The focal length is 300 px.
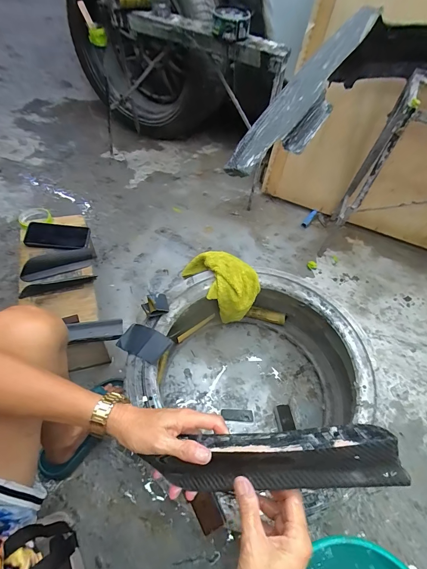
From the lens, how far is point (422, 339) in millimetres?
985

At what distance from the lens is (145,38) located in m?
1.102

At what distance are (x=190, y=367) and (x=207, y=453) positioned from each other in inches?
22.16

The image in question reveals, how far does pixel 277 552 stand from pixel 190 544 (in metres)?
0.491

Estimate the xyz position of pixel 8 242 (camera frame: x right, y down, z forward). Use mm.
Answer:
(-700, -140, 1062)

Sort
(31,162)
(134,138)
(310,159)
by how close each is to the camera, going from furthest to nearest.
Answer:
(134,138)
(31,162)
(310,159)

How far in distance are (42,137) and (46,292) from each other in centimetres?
98.1

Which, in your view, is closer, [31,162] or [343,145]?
[343,145]

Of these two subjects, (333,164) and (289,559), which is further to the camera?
(333,164)

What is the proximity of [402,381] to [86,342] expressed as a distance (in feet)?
3.010

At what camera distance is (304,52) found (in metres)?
0.968

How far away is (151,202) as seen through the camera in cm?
125.6

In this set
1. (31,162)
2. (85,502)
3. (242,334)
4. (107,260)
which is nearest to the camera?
(85,502)

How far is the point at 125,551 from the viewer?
0.618 metres

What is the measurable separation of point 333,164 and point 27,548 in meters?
1.383

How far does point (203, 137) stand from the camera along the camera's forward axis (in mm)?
1616

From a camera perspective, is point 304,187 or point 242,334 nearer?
point 242,334

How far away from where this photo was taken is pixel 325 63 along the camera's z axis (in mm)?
645

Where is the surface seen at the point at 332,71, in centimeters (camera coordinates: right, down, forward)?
(24.6, -43.7, 63.4)

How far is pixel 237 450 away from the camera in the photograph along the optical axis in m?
0.320

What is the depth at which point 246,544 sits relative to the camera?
0.271 metres

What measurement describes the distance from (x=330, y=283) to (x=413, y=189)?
455 mm

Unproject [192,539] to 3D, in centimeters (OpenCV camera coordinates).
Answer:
(-4.6, 55.9, 63.4)
